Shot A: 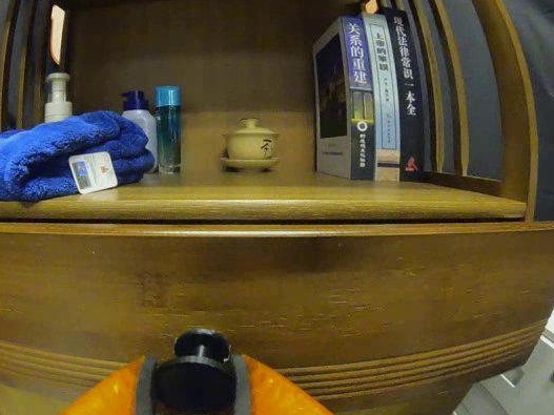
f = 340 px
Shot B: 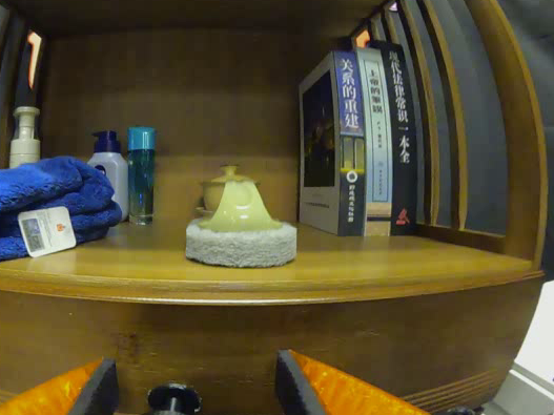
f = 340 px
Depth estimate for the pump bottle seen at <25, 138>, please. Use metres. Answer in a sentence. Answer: It's about 0.388m away.
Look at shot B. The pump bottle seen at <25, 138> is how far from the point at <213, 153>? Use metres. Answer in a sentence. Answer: My estimate is 0.299m.
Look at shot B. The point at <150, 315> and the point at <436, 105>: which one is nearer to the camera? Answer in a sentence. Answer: That's the point at <150, 315>.
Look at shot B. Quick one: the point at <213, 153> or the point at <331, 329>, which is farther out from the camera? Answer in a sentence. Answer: The point at <213, 153> is the farther one.
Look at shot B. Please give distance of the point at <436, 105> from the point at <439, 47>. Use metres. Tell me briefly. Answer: Close to 0.083m.
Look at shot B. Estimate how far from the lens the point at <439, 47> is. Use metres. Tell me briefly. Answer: About 0.332m from the camera.
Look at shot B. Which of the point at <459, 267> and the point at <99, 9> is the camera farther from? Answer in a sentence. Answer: The point at <99, 9> is deeper.
